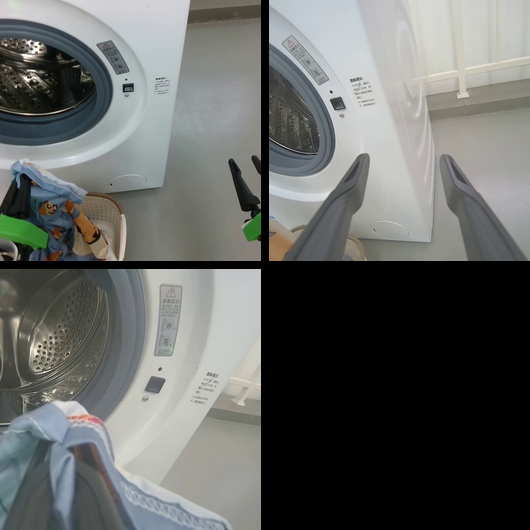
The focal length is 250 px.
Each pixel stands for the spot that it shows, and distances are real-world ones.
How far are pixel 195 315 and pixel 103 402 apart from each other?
14.6 centimetres

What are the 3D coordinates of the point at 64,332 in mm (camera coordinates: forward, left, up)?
(565, 154, 157)

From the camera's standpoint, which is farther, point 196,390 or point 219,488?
point 219,488

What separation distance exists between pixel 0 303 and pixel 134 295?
366mm

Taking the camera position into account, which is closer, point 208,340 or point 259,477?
point 208,340

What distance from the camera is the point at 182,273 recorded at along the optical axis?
26.0 cm

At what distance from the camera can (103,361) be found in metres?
0.314

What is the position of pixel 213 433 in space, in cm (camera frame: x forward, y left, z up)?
(136.2, -39.2, -16.4)

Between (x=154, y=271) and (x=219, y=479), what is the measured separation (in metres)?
0.966

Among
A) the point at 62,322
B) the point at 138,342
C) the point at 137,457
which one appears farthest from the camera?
the point at 62,322

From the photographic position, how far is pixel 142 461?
0.397 metres

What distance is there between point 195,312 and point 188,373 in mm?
76

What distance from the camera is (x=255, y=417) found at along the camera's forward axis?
5.188 feet

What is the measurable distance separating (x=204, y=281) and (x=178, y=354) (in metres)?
0.087

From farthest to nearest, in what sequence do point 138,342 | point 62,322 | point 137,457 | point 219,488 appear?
point 219,488 → point 62,322 → point 137,457 → point 138,342

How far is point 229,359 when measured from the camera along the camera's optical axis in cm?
33.7

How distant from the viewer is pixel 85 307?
54.6cm

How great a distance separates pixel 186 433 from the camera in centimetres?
39.4

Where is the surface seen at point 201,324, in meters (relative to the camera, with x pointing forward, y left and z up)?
(0.298, -0.077, 0.083)

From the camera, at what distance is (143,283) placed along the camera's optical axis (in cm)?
25.1

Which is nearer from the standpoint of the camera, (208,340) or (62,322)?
(208,340)

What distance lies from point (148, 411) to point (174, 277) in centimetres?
17.4

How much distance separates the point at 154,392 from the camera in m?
0.347
